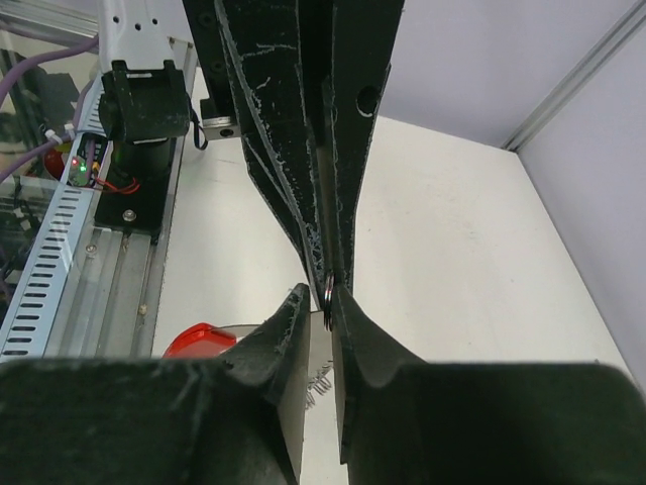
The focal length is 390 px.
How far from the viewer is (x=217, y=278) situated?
1.475 ft

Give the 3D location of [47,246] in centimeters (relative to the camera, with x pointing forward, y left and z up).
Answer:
(40.3, 28.7, -0.1)

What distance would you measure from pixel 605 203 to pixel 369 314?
529 mm

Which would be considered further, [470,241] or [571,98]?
[571,98]

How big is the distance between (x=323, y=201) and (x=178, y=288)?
1.093ft

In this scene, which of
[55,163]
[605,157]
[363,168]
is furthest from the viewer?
[605,157]

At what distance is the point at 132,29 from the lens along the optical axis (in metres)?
0.366

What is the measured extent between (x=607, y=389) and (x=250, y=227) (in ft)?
1.606

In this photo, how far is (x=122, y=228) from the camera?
440mm

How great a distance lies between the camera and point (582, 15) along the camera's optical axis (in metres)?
0.696

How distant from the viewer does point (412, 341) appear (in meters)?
0.499

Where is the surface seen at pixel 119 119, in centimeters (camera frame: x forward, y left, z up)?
(38.7, 20.3, 12.4)

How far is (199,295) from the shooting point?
43.0 cm

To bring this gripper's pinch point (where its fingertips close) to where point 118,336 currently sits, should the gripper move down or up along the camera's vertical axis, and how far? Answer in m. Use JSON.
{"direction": "down", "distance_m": 0.071}

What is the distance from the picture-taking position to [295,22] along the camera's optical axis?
0.347 feet

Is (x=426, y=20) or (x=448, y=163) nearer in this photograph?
(x=426, y=20)

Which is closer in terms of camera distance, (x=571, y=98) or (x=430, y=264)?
(x=430, y=264)

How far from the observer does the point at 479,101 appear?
0.831 metres

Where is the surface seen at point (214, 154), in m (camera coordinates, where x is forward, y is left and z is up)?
(0.556, 0.156, 0.129)

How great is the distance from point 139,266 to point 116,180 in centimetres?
11.7

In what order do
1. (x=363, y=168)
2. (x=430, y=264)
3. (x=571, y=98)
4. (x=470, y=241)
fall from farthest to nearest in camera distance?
(x=571, y=98), (x=470, y=241), (x=430, y=264), (x=363, y=168)

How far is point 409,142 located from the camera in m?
0.752

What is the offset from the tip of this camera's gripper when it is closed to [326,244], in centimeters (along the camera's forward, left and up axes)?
(-0.5, -0.2, 1.8)

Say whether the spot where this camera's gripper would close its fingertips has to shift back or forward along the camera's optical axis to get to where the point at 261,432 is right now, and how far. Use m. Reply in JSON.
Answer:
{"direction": "back", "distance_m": 0.094}

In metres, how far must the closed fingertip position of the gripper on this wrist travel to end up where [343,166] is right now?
0.048

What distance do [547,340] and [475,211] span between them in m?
0.243

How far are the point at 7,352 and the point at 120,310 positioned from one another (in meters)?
0.093
